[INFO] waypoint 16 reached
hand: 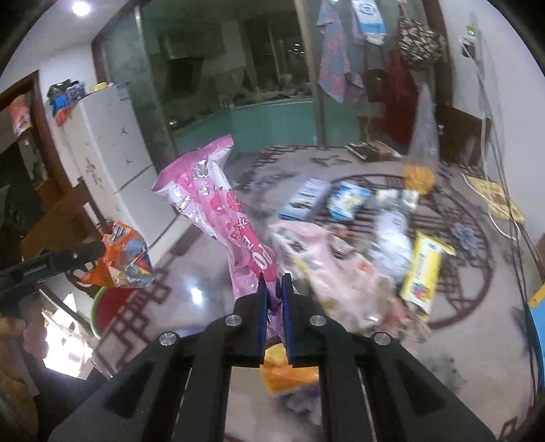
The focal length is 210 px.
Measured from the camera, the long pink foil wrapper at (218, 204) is 13.3 cm away.
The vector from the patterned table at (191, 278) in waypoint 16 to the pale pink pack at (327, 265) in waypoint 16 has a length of 24.2 cm.
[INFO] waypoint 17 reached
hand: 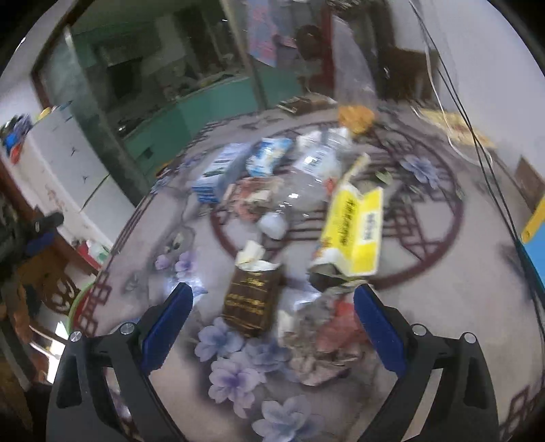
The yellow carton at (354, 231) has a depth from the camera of 20.5 cm.
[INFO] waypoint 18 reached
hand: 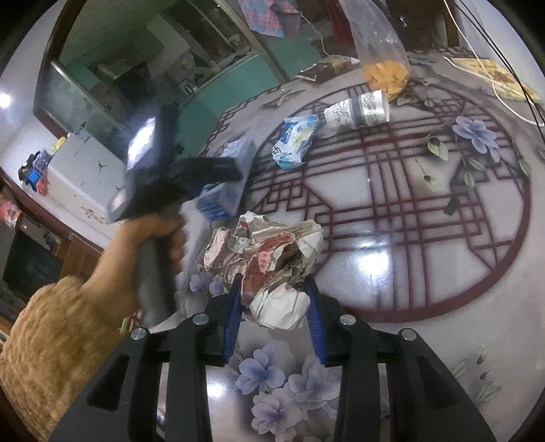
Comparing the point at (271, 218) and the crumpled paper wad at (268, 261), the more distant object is the point at (271, 218).
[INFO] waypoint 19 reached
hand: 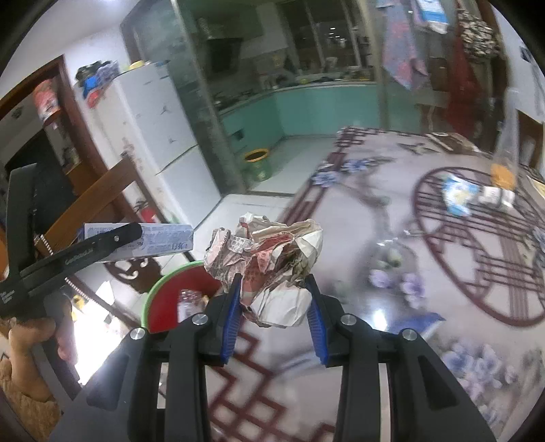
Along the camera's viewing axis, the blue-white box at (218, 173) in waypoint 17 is 33.4 cm out.
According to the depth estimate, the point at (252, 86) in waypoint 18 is 213.7 cm from the camera.
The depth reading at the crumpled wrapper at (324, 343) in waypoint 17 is 12.1 cm.
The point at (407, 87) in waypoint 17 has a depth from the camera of 58.3 cm.
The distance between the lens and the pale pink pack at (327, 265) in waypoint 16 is 21.3 cm.
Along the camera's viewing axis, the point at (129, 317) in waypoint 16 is 28.3 cm out.
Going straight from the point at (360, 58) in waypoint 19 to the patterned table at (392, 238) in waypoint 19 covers 301.1 cm.
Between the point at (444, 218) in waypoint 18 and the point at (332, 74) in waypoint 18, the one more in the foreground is the point at (444, 218) in waypoint 18.
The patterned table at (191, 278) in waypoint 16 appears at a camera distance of 34.0 cm.
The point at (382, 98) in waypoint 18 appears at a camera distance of 20.3 cm.
